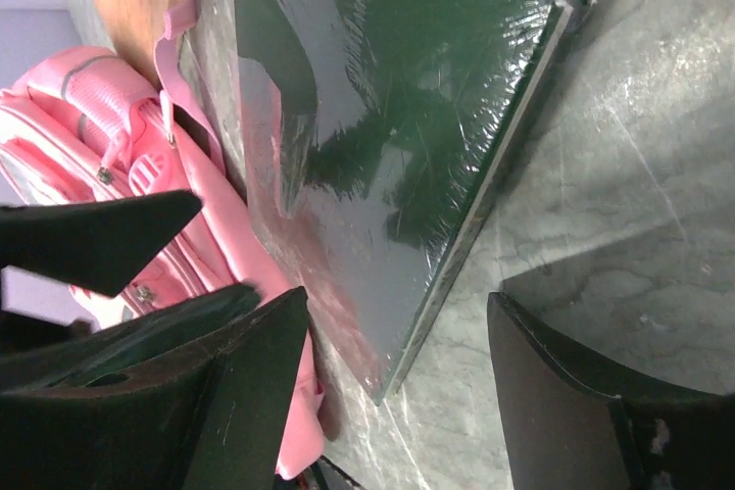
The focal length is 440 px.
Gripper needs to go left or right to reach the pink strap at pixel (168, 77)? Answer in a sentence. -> Relative to my fingers, the pink strap at pixel (168, 77) is on my left.
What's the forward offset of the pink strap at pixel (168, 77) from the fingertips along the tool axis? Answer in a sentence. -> In the gripper's forward direction, the gap from the tips to the pink strap at pixel (168, 77) measures 7.5 in.
